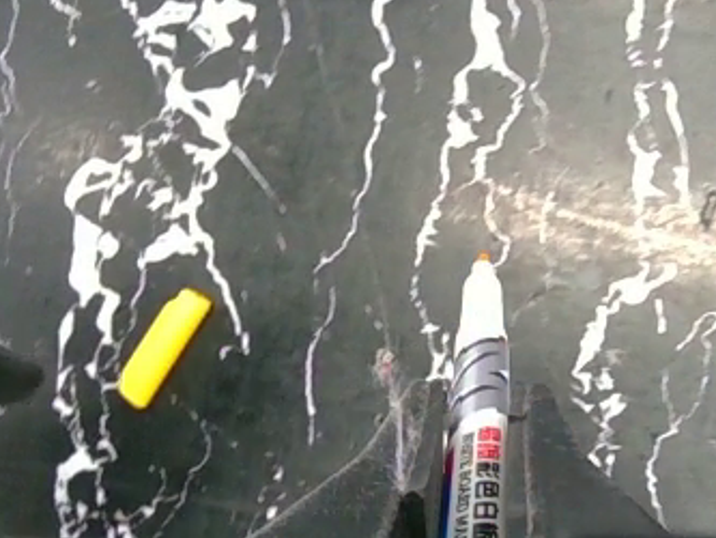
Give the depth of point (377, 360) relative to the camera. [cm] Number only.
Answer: 32.4
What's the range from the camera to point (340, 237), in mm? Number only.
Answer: 331
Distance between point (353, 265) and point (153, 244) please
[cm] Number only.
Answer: 7.3
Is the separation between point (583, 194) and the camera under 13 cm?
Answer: no
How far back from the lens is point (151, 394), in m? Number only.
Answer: 0.336
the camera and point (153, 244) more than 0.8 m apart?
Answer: no
